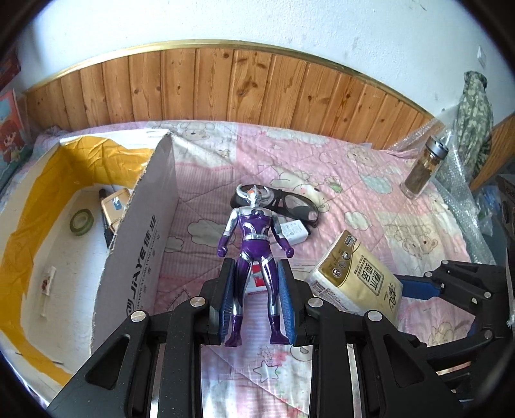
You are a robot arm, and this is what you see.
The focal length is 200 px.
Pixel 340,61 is 24 cm above the bed.
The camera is 23 cm above the bed.
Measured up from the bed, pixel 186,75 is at 13 cm.
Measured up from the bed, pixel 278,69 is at 17 cm.
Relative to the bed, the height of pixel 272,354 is 0 cm.
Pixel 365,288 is 13 cm above the bed.
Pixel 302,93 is 11 cm above the bed.
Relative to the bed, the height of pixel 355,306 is 13 cm.
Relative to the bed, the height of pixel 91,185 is 2 cm.
